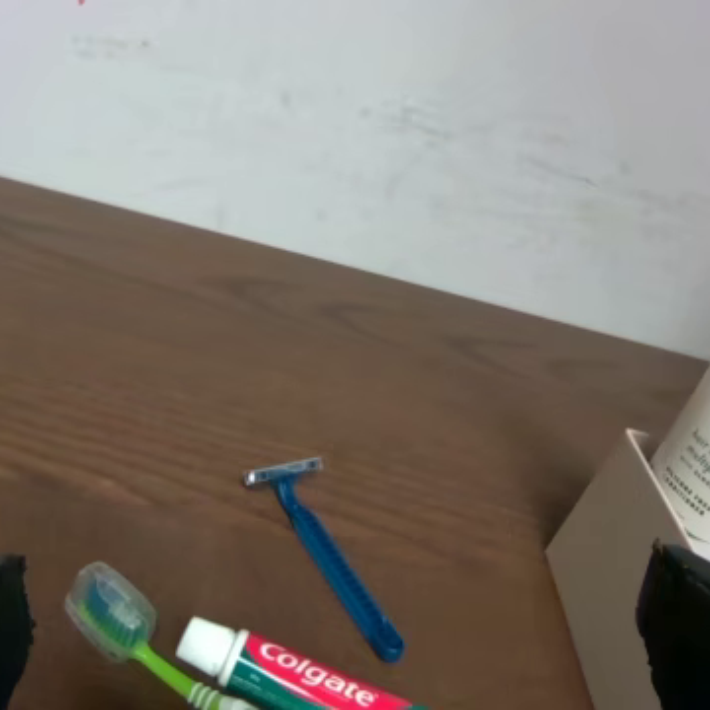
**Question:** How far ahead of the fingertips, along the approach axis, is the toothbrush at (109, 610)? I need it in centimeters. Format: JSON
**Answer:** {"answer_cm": 10.5}

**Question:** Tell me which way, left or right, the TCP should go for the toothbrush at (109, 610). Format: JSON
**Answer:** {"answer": "left"}

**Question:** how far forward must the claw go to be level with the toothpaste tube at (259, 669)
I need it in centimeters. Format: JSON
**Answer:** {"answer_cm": 9.2}

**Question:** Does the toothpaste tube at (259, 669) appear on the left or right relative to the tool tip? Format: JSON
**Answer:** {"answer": "left"}

